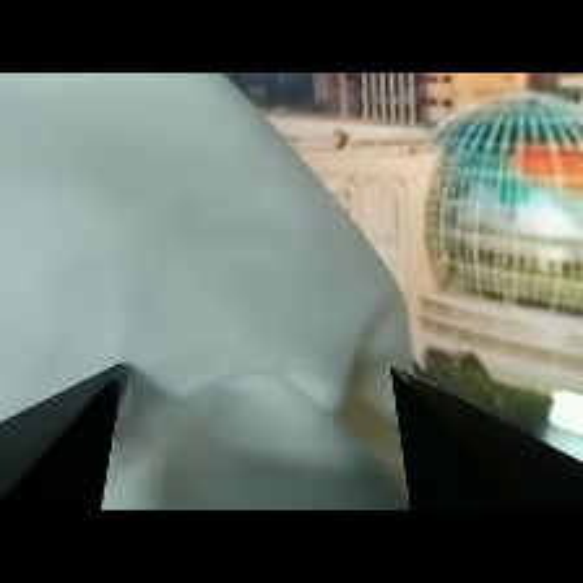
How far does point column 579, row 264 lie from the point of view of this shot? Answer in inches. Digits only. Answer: 5.7
